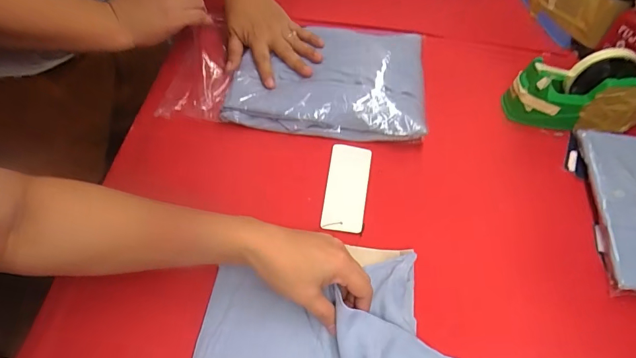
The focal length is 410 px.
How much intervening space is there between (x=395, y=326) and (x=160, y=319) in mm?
292

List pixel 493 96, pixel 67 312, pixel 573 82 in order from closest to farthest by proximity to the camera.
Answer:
1. pixel 67 312
2. pixel 573 82
3. pixel 493 96

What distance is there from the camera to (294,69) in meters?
0.571

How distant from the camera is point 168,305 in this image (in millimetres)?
499

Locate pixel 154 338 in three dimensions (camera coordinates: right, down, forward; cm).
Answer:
(-20.1, 19.5, 49.2)

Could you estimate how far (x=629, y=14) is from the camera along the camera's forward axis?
564 mm

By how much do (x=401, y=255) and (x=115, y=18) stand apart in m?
0.445

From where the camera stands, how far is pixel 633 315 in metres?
0.423

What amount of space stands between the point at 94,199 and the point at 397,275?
28.8 centimetres

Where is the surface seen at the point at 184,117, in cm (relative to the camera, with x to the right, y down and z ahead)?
(-17.6, -8.1, 53.3)

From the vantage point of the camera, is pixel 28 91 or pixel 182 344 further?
pixel 28 91

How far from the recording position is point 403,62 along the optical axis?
0.572 m

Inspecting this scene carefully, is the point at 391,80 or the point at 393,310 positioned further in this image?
the point at 391,80

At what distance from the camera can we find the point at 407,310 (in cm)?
39.9

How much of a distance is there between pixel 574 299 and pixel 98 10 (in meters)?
0.641

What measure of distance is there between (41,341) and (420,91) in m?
0.559

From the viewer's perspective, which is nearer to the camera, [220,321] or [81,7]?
[220,321]

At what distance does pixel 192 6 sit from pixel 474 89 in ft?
1.377

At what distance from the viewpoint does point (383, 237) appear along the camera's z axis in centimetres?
52.7

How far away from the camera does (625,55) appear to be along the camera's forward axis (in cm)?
50.9

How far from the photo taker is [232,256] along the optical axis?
0.361 metres

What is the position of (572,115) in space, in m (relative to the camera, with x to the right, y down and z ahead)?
(0.340, -0.084, 0.550)

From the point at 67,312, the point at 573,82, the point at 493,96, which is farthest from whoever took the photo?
the point at 493,96
